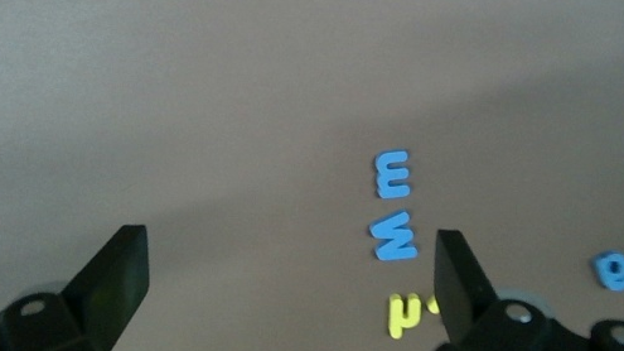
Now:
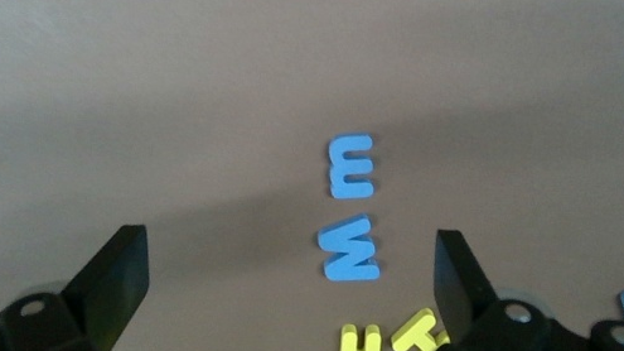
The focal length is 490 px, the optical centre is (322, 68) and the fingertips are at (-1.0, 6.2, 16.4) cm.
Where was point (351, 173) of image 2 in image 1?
[393, 179]
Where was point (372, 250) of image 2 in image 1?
[411, 236]
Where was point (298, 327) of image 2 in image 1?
[357, 298]
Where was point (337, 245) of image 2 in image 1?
[385, 233]
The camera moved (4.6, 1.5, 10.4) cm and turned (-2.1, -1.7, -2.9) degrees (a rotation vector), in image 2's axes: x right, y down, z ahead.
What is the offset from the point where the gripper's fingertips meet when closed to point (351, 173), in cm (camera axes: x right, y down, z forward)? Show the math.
Match in image 1: (393, 179)
Lens distortion: small
With the camera's turn undone = (393, 179) rotated by (2.1, 1.7, 2.9) degrees = (402, 165)
Parallax in x = 402 - 351 = 51 px
Pixels from centre = 402 - 322 = 80 px
Depth = (focal length × move right - pixels from centre × move ahead) / parallax = (490 × 4.6 - 80 × 10.4) / 51 = (2254 - 832) / 51 = 1422 / 51 = 27.9 cm
Right of the camera = (x - centre x) × depth / focal length = (351 - 322) × 27.9 / 490 = 1.7 cm
Down from the camera = (y - centre y) × depth / focal length = (173 - 68) × 27.9 / 490 = 6.0 cm
From the fingertips = (right, down, depth) - fingertips = (1.7, 6.0, 27.9) - (-1.0, 6.2, 16.4) = (2.7, -0.2, 11.5) cm
Between the fingers? no
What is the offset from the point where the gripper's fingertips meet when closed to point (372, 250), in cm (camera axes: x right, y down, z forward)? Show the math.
Match in image 1: (411, 236)
Lens distortion: small
With the camera's turn undone = (411, 236) rotated by (2.1, 1.7, 2.9) degrees = (417, 222)
Parallax in x = 417 - 372 = 45 px
Pixels from centre = 417 - 322 = 95 px
Depth = (focal length × move right - pixels from centre × move ahead) / parallax = (490 × 4.6 - 95 × 10.4) / 45 = (2254 - 988) / 45 = 1266 / 45 = 28.1 cm
Right of the camera = (x - centre x) × depth / focal length = (372 - 322) × 28.1 / 490 = 2.9 cm
Down from the camera = (y - centre y) × depth / focal length = (250 - 68) × 28.1 / 490 = 10.4 cm
From the fingertips = (right, down, depth) - fingertips = (2.9, 10.4, 28.1) - (-1.0, 6.2, 16.4) = (3.9, 4.2, 11.7) cm
Between the fingers? no
